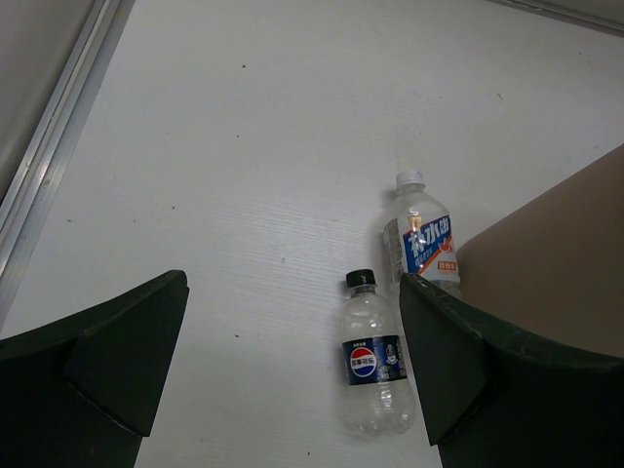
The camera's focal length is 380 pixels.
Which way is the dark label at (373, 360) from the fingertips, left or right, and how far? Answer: right by 6.9 cm
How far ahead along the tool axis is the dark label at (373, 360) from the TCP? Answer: approximately 5.5 cm
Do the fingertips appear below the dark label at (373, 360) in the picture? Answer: no
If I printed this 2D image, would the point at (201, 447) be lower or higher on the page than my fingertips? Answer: lower
